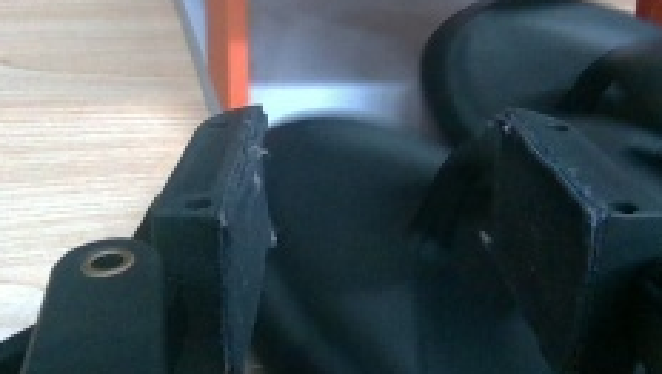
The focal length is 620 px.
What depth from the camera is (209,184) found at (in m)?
0.08

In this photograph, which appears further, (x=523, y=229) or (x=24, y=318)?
(x=24, y=318)

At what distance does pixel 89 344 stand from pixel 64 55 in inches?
8.43

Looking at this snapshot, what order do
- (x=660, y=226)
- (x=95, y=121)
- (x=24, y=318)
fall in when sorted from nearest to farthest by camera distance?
(x=660, y=226)
(x=24, y=318)
(x=95, y=121)

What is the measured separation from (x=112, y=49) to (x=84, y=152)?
60 mm

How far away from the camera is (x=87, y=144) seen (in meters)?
0.22

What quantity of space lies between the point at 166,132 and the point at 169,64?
0.04 metres

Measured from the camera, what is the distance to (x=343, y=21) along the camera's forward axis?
0.30 m

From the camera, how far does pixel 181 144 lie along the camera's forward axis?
228mm

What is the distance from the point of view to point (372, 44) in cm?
29.0

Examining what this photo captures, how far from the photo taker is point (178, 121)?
235mm

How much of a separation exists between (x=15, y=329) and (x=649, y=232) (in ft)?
0.52

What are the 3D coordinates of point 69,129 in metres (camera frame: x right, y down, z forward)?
(-0.093, -0.020, 0.218)

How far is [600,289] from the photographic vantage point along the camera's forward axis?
0.253 ft

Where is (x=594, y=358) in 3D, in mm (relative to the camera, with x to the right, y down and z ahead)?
(34, 22, 81)

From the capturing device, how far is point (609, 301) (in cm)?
7.8

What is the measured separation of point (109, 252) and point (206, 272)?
1.2cm

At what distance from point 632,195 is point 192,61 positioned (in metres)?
0.21

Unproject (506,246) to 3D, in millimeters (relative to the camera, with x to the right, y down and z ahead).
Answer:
(28, 9, 100)

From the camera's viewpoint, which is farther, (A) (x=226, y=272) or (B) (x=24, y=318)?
(B) (x=24, y=318)

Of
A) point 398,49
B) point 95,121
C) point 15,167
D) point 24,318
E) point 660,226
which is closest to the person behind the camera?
point 660,226

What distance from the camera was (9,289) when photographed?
0.17m

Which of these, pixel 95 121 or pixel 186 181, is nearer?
pixel 186 181
